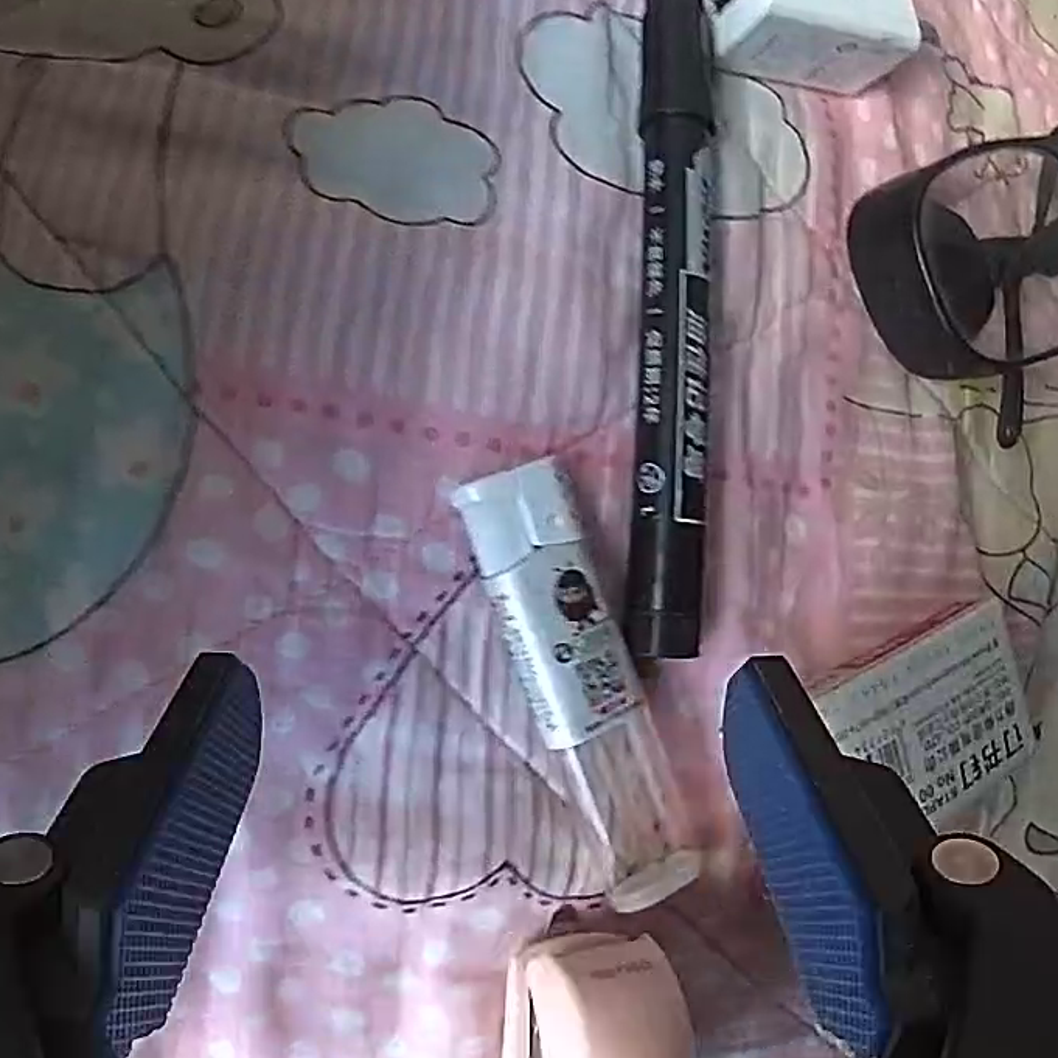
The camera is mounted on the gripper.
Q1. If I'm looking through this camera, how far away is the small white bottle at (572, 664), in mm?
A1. 156 millimeters

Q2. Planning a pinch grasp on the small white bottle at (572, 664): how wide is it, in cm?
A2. 1.9 centimeters

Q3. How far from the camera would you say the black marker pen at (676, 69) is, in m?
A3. 0.181 meters

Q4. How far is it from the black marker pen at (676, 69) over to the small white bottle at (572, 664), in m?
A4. 0.117 meters

